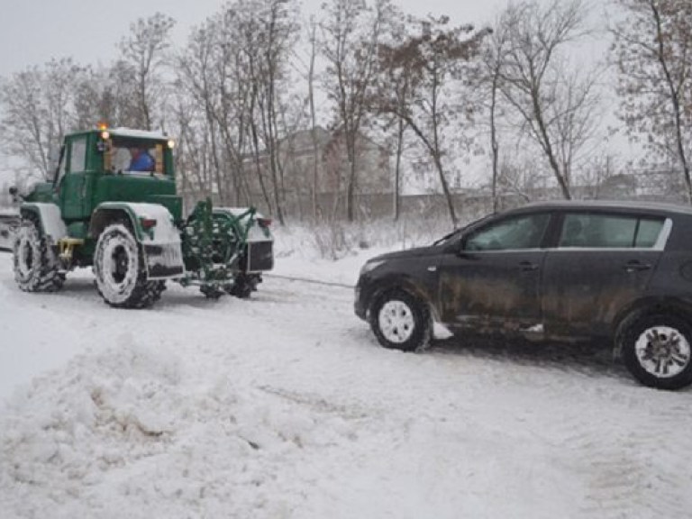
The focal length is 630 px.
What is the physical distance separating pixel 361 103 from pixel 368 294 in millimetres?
27300

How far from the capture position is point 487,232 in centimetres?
685

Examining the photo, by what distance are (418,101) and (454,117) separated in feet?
6.29

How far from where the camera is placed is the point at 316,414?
492 centimetres

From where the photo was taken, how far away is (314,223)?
19672 millimetres

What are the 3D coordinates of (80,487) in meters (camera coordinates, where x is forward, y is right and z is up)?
(3.57, -1.50, -1.29)

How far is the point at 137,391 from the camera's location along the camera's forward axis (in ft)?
15.3

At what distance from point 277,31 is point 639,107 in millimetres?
20752

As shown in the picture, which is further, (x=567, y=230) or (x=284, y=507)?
(x=567, y=230)

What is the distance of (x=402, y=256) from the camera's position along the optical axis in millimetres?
7266

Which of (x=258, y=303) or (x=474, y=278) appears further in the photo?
(x=258, y=303)

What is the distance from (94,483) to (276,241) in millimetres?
19186

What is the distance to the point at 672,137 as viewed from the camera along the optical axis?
20.7m

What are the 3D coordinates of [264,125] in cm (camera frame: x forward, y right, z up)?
(3706, -479, 786)

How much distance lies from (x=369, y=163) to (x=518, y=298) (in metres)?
42.4

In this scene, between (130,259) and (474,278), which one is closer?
(474,278)

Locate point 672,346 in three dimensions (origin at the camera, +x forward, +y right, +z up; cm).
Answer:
(562, 291, -78)

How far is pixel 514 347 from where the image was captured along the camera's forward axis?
7.29 meters

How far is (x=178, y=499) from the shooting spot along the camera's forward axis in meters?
3.55

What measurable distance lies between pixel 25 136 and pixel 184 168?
1393 cm

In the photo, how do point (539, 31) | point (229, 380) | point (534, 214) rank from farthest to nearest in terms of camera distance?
point (539, 31), point (534, 214), point (229, 380)

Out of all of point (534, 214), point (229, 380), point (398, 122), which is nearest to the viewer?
point (229, 380)

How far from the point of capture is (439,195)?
31859 mm
